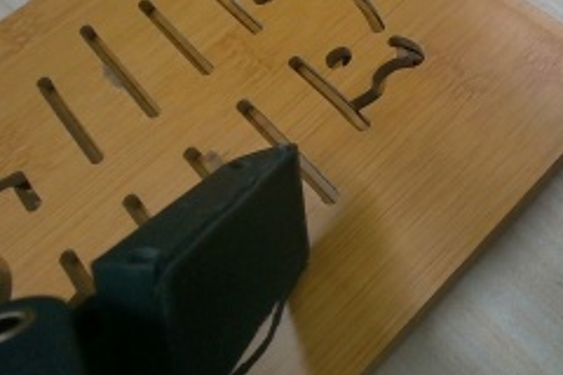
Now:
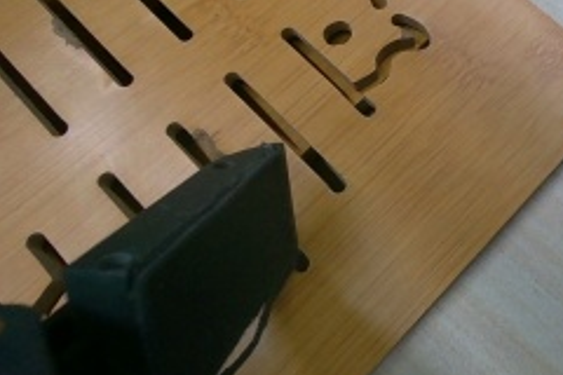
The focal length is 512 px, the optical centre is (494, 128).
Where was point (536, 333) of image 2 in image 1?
out of view
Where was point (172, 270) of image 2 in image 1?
on the gripper
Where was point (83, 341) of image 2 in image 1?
on the gripper
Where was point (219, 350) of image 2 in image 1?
on the gripper
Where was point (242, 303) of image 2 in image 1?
on the gripper
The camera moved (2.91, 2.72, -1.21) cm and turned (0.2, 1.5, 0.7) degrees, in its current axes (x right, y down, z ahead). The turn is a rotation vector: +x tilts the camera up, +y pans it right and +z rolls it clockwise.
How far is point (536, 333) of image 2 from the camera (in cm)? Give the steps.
In image 1: out of view, so can't triangulate
Depth by eye ≈ 9.4 cm
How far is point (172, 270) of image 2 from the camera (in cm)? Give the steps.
In image 1: it moves with the camera, so can't triangulate
Depth by eye ≈ 5.7 cm
